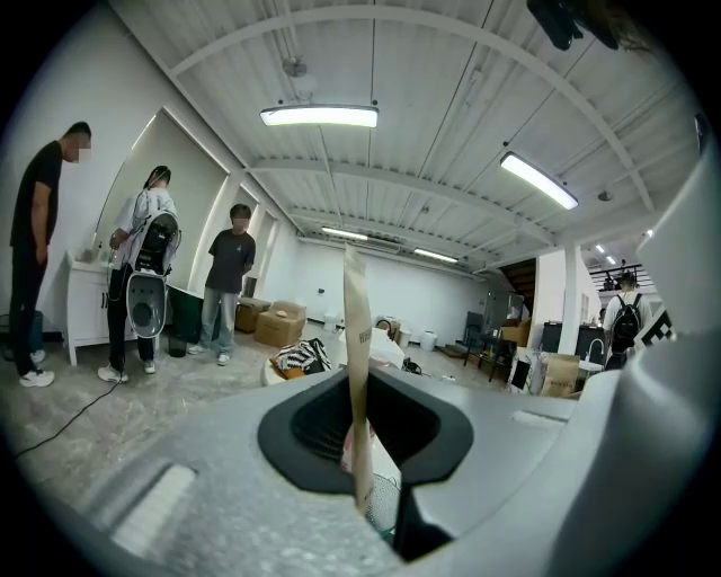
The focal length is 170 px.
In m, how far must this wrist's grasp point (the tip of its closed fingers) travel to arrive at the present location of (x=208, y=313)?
2.205

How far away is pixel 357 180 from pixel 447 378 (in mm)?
3701

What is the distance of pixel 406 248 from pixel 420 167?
286.6cm

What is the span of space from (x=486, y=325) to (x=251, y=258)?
6.305 meters

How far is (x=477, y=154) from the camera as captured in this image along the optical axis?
142.9 cm

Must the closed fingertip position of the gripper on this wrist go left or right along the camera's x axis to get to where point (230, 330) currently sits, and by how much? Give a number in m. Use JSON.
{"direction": "left", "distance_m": 1.457}

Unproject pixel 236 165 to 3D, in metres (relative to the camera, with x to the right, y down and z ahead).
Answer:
(-2.069, -2.054, 2.139)

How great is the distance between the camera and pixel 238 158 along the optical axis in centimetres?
195.7

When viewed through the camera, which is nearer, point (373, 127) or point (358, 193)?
point (373, 127)

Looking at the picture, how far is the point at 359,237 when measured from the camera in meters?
4.208

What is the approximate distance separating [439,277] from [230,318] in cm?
509.1

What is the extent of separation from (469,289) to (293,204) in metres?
5.572

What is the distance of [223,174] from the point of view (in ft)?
6.801

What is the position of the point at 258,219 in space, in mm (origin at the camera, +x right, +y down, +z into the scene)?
(-2159, -1454, 3239)

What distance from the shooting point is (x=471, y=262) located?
4.361m

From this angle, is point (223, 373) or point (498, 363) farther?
point (498, 363)

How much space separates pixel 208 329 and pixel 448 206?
394.3 cm

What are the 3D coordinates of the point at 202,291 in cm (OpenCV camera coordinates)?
(-250.5, 8.3, 216.4)

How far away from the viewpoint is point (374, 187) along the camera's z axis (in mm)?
2667

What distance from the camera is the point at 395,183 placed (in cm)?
213.5

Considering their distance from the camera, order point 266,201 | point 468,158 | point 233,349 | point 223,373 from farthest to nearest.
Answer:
point 266,201
point 233,349
point 468,158
point 223,373

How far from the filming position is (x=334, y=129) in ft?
5.236

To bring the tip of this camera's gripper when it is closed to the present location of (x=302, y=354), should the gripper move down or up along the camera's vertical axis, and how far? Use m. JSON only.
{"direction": "down", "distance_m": 0.527}

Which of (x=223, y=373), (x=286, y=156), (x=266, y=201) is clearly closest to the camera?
(x=223, y=373)

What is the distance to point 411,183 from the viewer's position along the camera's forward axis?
6.981 ft

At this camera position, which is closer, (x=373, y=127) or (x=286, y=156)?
(x=373, y=127)

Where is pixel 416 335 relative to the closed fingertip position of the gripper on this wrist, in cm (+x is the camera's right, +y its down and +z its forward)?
(171.1, 140.7, 468.8)
